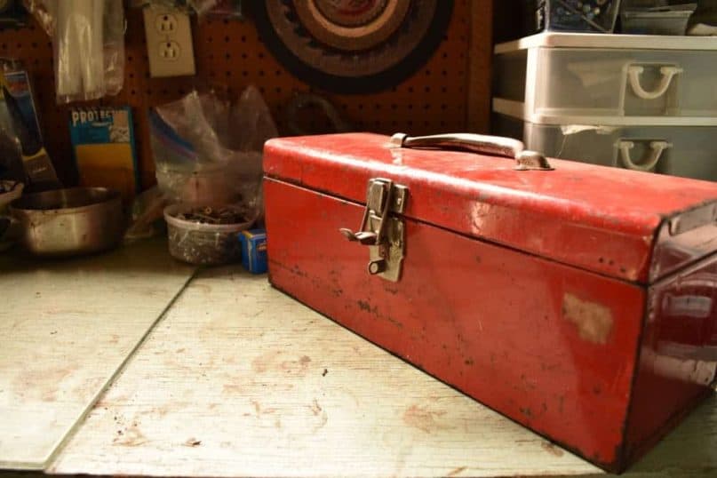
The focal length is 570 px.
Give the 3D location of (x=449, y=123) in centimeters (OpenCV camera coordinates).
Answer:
(17, -22, 107)

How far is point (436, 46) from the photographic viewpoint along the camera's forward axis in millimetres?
1027

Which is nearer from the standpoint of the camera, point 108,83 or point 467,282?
point 467,282

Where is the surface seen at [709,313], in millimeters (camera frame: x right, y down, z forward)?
(312, 66, 505)

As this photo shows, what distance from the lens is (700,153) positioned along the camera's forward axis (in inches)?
31.8

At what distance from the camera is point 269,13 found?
1.01 meters

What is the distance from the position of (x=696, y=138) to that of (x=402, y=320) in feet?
1.70

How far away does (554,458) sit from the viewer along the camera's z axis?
0.47 metres

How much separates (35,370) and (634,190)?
2.03 ft

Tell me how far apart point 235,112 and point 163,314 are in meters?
0.45

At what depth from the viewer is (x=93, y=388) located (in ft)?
1.88

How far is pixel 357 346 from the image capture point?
66 centimetres

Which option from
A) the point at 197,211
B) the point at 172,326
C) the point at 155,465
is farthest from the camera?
the point at 197,211

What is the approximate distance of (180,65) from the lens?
40.8 inches

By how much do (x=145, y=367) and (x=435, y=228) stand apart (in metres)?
0.35

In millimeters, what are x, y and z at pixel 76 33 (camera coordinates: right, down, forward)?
(-467, -341, 943)

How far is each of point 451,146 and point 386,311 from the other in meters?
0.23

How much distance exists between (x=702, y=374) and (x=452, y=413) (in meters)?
0.24

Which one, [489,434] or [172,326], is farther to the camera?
[172,326]

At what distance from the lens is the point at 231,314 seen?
29.1 inches

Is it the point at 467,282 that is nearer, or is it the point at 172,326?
the point at 467,282

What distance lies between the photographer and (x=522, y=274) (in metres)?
0.48

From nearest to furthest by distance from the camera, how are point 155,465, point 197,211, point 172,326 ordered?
point 155,465, point 172,326, point 197,211
